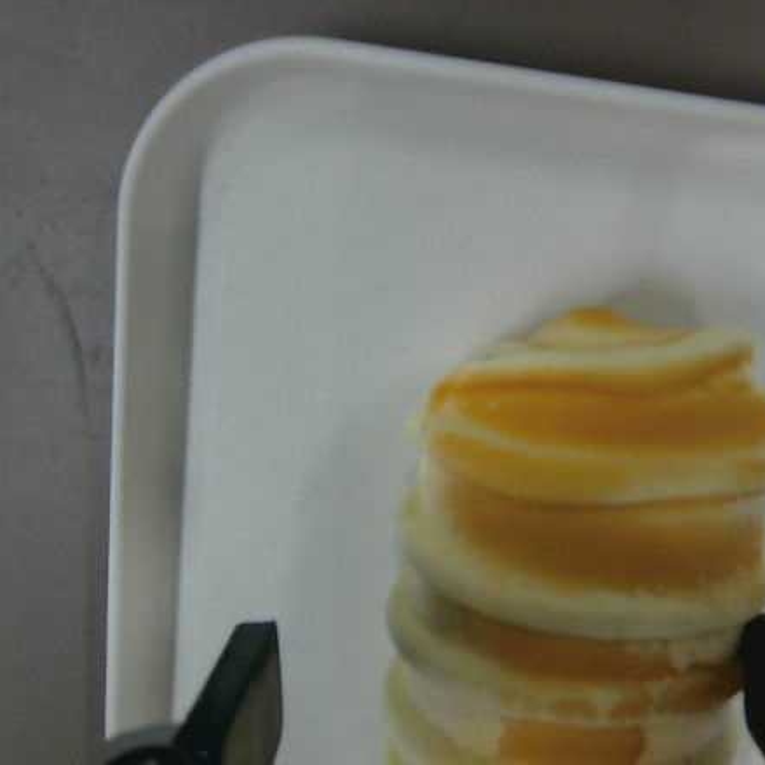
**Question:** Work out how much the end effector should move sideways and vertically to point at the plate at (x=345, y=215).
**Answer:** left: 31 mm, up: 83 mm

